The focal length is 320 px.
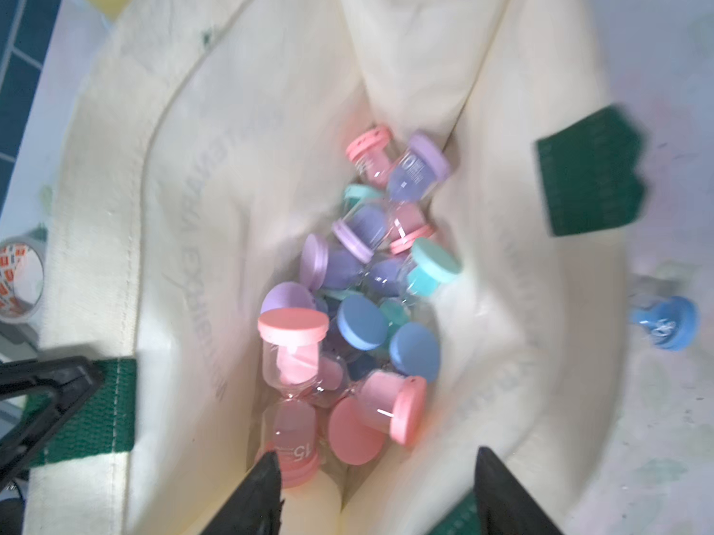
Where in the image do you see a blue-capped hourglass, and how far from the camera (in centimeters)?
(664,324), 26.1 centimeters

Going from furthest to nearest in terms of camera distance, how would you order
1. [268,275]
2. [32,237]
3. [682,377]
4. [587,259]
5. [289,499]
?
[32,237]
[682,377]
[268,275]
[289,499]
[587,259]

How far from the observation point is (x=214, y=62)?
15.5 centimetres

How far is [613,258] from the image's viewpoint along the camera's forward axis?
0.113 m

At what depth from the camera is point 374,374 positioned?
230 mm

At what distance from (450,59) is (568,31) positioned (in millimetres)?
69

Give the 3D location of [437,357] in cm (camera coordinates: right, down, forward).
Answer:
(6.0, 6.3, 23.7)

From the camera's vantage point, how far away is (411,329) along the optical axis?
243 mm

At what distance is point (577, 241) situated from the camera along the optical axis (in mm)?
125

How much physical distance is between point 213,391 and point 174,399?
1.27 inches

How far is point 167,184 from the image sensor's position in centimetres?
16.2

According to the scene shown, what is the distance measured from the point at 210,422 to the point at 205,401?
0.014m

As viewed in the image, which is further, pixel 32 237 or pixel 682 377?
pixel 32 237

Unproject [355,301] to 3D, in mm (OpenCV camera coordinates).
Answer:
(-1, 26, 256)

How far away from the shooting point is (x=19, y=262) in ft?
1.356

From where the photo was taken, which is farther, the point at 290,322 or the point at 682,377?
the point at 682,377

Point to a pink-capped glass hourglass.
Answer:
(291,443)

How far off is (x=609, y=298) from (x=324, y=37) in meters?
0.185

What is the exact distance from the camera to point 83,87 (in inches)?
5.32
